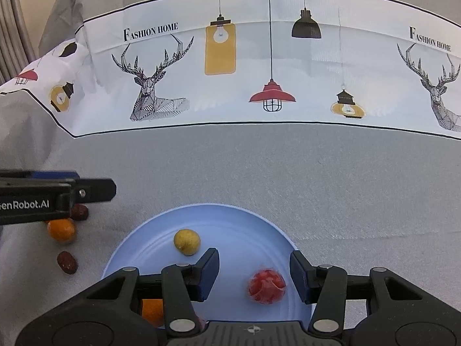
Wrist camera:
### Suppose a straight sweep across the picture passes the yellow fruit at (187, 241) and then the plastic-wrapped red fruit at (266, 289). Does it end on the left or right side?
right

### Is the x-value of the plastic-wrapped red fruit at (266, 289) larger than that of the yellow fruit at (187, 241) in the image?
yes

